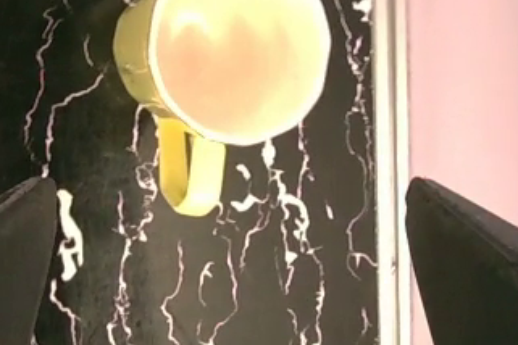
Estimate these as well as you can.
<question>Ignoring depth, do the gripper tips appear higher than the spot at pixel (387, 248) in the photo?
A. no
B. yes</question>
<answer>B</answer>
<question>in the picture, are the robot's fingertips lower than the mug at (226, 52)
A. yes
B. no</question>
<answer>A</answer>
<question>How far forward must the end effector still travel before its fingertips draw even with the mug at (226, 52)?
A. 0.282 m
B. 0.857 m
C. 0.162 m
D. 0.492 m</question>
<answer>C</answer>
